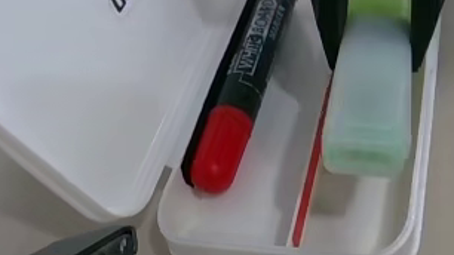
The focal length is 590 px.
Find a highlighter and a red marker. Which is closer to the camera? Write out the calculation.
Highlighter: pixel (368, 95), depth ≈ 18.7 cm
Red marker: pixel (238, 89), depth ≈ 22.8 cm
Depths: 18.7 < 22.8
Closer: highlighter
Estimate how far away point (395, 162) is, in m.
0.182
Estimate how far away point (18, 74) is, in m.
0.183
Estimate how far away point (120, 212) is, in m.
0.216
